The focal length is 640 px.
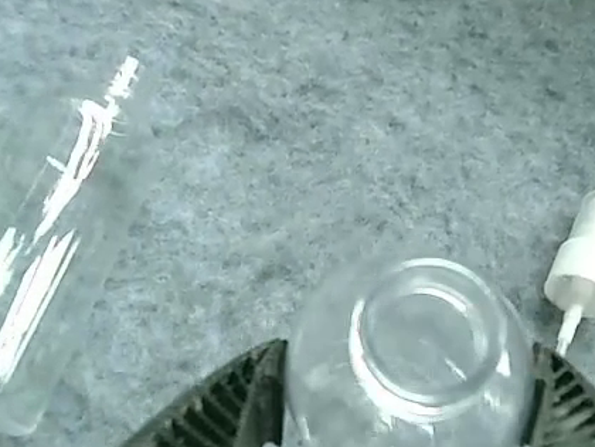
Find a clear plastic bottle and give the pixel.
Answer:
[418,335]

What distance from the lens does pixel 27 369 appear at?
0.595 ft

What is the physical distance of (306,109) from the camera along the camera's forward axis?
0.236m

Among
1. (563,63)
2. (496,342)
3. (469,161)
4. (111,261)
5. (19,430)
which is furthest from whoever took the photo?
(563,63)

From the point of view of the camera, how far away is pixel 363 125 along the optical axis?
9.30 inches

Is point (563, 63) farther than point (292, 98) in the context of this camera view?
Yes

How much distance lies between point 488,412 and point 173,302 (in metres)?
0.114

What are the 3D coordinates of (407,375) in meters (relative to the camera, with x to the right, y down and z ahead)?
(0.018, 0.025, 0.105)

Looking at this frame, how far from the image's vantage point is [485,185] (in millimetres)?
230

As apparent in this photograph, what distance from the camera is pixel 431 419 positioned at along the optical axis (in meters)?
0.105

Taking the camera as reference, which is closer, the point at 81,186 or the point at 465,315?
the point at 465,315

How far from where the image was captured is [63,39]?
0.238 meters

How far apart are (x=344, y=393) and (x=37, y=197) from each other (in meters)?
0.137

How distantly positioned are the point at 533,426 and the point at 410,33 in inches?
7.58

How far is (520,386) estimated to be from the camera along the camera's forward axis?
0.353 feet

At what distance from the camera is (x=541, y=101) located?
0.254 meters

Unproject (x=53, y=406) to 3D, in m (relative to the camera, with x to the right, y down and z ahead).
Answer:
(-0.066, 0.049, 0.177)

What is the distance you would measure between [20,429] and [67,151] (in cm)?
8.8
